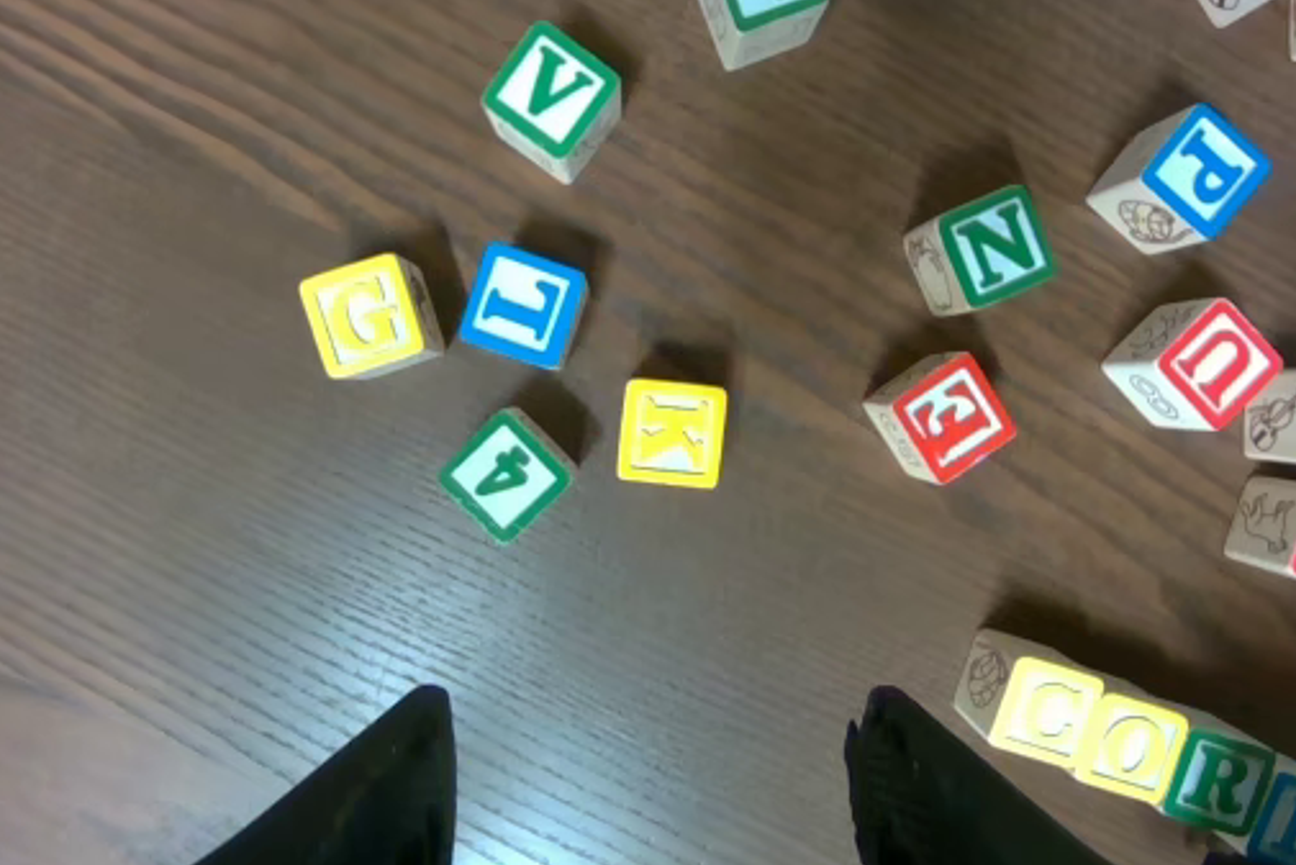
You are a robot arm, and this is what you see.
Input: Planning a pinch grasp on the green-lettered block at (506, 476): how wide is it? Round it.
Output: Roughly 0.03 metres
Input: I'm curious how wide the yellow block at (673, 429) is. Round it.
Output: Roughly 0.03 metres
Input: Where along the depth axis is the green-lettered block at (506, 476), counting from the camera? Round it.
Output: Roughly 0.25 metres
